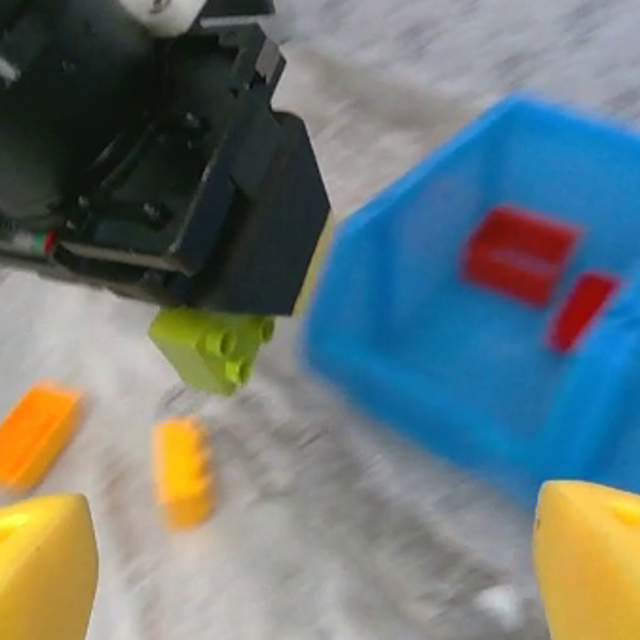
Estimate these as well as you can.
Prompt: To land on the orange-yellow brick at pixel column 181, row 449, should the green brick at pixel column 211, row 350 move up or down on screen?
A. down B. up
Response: A

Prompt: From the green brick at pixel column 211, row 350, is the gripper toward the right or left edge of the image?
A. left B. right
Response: B

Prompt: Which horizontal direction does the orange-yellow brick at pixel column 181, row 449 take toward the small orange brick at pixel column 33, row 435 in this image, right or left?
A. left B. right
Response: A

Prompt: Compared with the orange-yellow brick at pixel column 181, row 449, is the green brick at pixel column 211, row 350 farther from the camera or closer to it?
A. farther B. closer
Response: B

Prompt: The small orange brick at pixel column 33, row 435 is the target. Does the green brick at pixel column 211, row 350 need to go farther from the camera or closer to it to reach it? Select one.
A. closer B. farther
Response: B

